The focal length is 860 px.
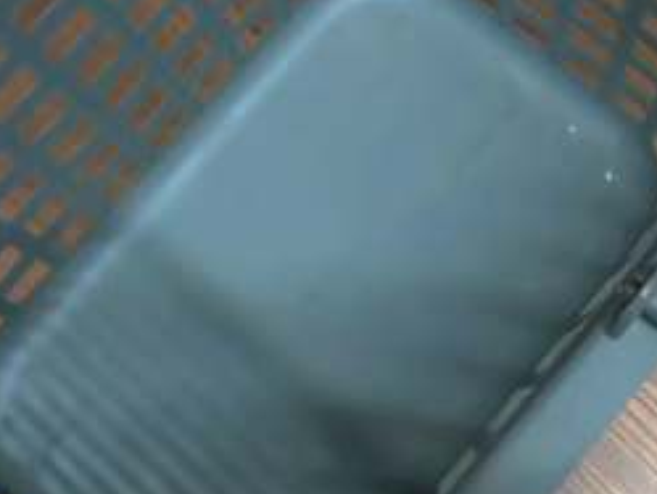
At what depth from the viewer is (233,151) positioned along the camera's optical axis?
0.50 m

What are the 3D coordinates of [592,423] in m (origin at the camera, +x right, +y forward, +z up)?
(0.059, 0.185, -0.040)

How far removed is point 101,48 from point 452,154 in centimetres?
18.4

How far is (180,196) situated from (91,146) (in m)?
0.06

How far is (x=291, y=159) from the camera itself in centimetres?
49.5

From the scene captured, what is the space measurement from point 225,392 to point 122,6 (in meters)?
0.20

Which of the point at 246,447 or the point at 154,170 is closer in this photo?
the point at 246,447

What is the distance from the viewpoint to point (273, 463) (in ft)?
1.50

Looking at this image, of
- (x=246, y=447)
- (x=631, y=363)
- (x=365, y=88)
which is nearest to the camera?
(x=631, y=363)

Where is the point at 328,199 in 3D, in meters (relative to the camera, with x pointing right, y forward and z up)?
(0.002, 0.486, 0.025)

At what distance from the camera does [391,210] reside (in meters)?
0.48

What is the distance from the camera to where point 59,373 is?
49.2 centimetres

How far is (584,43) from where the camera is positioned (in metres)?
0.43

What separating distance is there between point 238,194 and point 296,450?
146 millimetres

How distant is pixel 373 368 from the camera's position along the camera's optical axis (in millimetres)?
458

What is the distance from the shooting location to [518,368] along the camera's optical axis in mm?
443

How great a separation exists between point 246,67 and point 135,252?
0.12 metres

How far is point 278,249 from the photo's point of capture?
19.07 inches

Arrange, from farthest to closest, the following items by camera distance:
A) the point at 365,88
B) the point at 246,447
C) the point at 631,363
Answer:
1. the point at 365,88
2. the point at 246,447
3. the point at 631,363

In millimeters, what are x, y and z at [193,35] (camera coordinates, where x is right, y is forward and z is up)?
(-65, 458, 105)

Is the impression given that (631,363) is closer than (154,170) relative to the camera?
Yes

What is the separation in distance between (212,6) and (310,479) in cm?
24.5

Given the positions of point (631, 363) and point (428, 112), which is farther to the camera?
point (428, 112)
